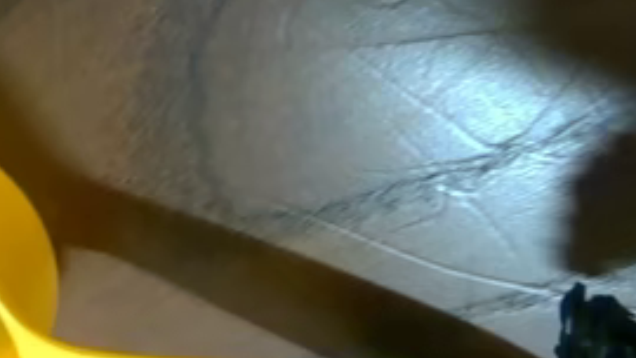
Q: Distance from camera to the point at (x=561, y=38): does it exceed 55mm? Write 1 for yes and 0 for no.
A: 1
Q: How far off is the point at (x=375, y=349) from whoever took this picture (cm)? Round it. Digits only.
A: 14
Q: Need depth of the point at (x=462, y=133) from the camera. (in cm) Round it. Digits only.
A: 11
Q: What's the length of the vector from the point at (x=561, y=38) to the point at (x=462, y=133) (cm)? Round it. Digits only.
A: 2
